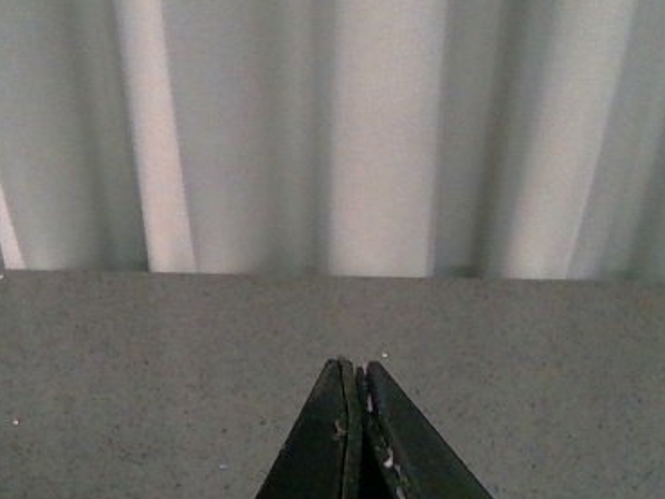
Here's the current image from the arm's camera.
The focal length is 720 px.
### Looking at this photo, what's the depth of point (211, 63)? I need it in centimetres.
52.9 cm

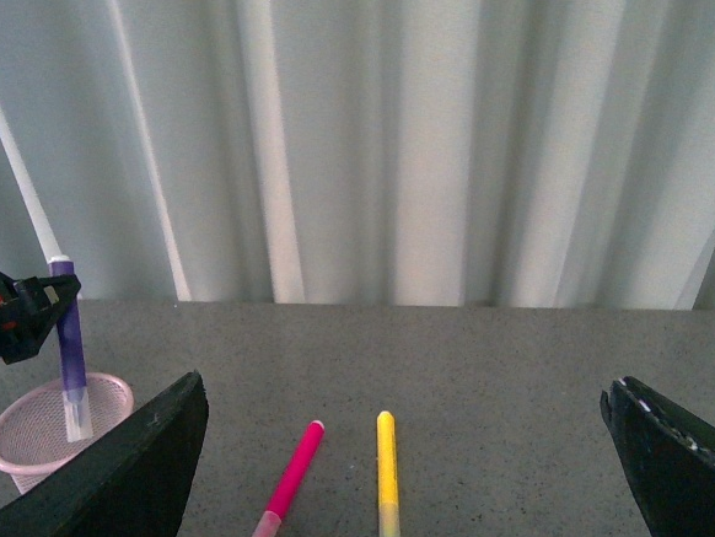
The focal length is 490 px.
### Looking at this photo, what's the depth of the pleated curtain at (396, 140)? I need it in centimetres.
55.7 cm

